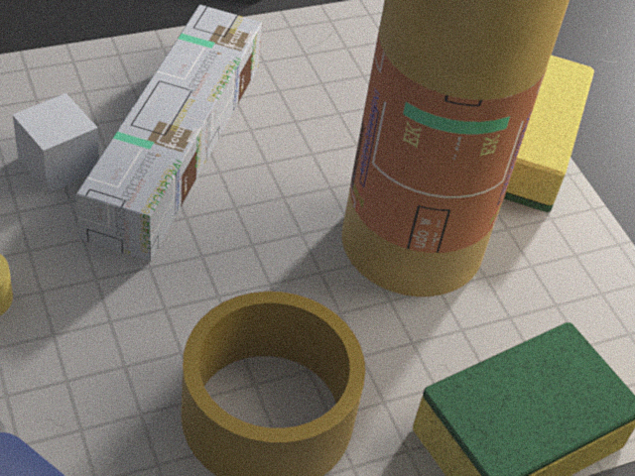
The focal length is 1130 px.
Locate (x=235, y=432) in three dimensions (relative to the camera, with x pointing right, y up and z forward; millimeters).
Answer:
(-39, -93, 537)

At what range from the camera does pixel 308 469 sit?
22.20 inches

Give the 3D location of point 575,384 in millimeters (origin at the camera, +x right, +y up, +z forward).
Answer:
(134, -76, 589)

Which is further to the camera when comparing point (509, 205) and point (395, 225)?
point (509, 205)

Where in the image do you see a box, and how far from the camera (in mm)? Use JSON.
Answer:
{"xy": [169, 134], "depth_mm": 678}

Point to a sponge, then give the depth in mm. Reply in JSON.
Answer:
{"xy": [529, 411], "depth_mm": 575}

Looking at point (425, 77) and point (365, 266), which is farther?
point (365, 266)

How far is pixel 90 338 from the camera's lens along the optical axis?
0.622 meters

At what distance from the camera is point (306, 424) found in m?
0.544

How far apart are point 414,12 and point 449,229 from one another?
0.139 meters

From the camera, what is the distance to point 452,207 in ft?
2.000

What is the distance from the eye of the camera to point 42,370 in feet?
1.985

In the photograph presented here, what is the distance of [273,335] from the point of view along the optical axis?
612 mm

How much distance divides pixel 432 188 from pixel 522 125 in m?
0.057

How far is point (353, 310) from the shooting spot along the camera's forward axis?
65.4 centimetres

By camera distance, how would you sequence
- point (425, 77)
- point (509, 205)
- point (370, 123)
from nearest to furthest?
1. point (425, 77)
2. point (370, 123)
3. point (509, 205)

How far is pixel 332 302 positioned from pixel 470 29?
20.1cm

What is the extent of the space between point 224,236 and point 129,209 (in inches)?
2.76

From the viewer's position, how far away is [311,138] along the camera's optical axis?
0.746m
